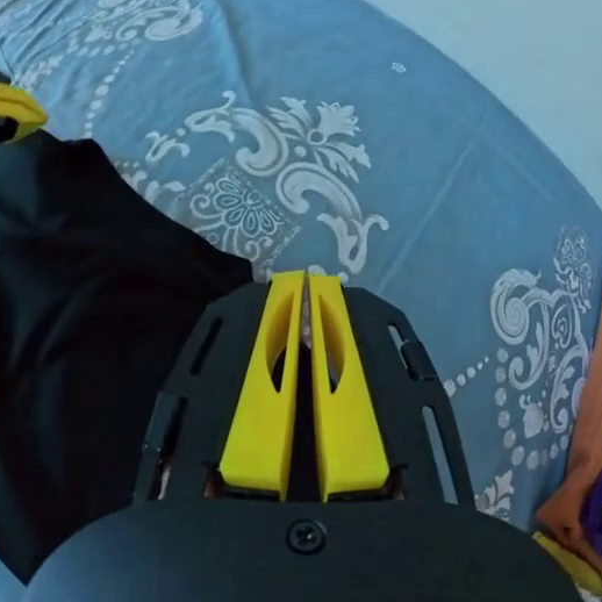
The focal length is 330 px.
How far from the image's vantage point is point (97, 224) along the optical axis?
29.1cm

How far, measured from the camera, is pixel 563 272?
407mm

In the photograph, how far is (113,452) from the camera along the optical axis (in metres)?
0.24

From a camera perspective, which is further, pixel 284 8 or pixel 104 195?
pixel 284 8

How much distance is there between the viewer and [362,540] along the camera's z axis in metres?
0.05

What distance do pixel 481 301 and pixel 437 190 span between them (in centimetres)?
15.5

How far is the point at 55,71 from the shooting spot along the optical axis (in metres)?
0.34

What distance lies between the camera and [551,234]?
42.0cm

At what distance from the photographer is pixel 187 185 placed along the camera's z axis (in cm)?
33.4

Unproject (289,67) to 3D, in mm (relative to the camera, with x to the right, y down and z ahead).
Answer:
(-18, -336, 401)

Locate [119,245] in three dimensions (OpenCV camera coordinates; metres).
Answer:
(-0.179, -0.053, 0.290)

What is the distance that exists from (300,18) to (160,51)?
0.25 meters

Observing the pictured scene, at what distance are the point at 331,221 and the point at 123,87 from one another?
345mm

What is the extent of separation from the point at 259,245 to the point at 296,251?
1.54 inches

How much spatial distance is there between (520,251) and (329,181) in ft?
0.94

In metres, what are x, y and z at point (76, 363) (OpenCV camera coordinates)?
(-0.206, 0.058, 0.256)

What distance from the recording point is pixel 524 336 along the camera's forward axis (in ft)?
1.19

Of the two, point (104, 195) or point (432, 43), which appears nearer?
point (104, 195)

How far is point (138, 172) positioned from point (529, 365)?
0.53m

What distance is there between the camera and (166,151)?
1.115 ft
